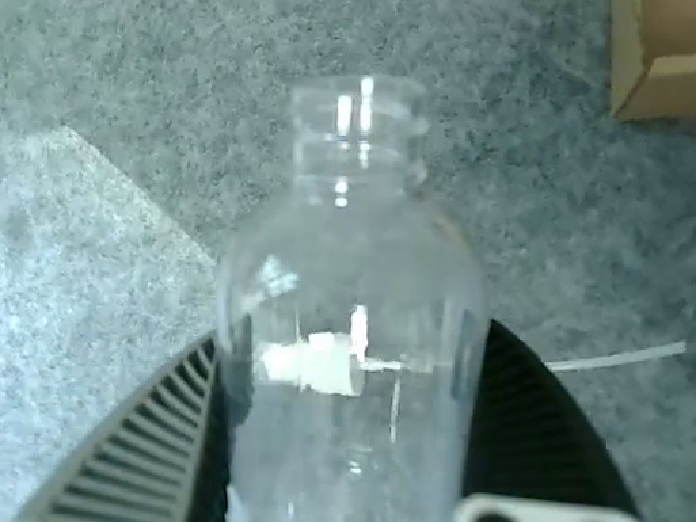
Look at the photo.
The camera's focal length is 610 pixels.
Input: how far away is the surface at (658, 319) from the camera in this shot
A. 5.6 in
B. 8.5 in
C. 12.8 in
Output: B
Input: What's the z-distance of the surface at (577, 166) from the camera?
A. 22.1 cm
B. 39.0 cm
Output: A
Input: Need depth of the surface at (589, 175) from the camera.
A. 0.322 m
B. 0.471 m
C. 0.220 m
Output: C
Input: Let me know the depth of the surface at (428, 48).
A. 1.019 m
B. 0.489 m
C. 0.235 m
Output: C
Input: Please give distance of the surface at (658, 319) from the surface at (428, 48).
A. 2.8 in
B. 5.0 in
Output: B
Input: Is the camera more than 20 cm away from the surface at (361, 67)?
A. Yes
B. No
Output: A
